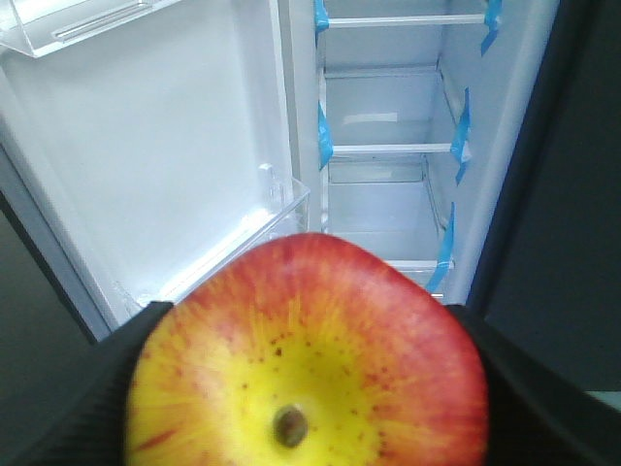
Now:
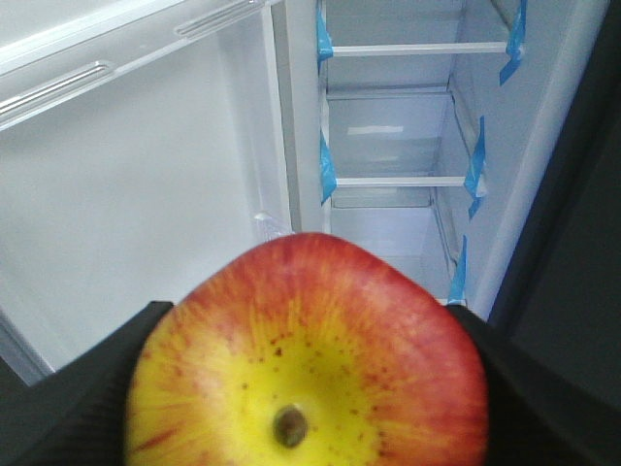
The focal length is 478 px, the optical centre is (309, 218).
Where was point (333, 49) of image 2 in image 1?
[329, 21]
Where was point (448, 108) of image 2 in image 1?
[438, 86]
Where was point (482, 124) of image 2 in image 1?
[467, 95]
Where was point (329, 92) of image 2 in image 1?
[326, 71]
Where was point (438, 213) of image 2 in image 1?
[429, 185]
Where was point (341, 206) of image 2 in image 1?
[338, 181]
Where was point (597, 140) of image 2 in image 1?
[563, 96]
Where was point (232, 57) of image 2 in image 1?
[241, 15]
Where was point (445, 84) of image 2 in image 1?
[435, 64]
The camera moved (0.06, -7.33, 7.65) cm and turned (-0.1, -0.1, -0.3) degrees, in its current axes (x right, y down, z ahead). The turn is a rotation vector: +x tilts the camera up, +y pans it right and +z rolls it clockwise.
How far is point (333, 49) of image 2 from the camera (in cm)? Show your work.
Match in image 1: (329, 21)
Lens distortion: small
Corrected for the turn = (329, 21) rotated by (0.1, 0.1, 0.3) degrees = (331, 20)
Disparity in y = 20 - 49 = -29 px
Pixels from centre = 20 - 218 = -198 px
Depth = (focal length × move down - pixels from centre × move ahead) / disparity = (478 × (-7.33) - (-198) × 7.65) / (-29) = (-3503.74 - (-1514.7)) / (-29) = -1989.04 / (-29) = 68.6 cm
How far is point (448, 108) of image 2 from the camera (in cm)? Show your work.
Match in image 1: (438, 86)
Lens distortion: small
Corrected for the turn = (438, 86) rotated by (0.1, 0.1, 0.3) degrees = (440, 86)
Disparity in y = 86 - 108 = -22 px
Pixels from centre = 86 - 218 = -132 px
Depth = (focal length × move down - pixels from centre × move ahead) / disparity = (478 × (-7.33) - (-132) × 7.65) / (-22) = (-3503.74 - (-1009.8)) / (-22) = -2493.94 / (-22) = 113.4 cm
